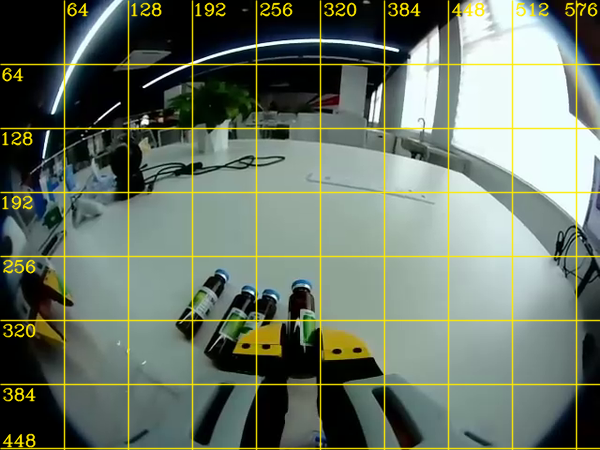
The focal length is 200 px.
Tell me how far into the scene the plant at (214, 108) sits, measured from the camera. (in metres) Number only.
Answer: 0.564
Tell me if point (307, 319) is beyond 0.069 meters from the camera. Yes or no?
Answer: Yes.
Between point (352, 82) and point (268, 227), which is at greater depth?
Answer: point (352, 82)
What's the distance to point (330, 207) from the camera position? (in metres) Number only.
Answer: 0.320
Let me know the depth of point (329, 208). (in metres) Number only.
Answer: 0.318
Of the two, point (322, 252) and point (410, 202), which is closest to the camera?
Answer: point (322, 252)
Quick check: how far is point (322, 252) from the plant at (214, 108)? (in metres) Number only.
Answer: 0.687
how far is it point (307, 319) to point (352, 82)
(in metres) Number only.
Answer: 5.855
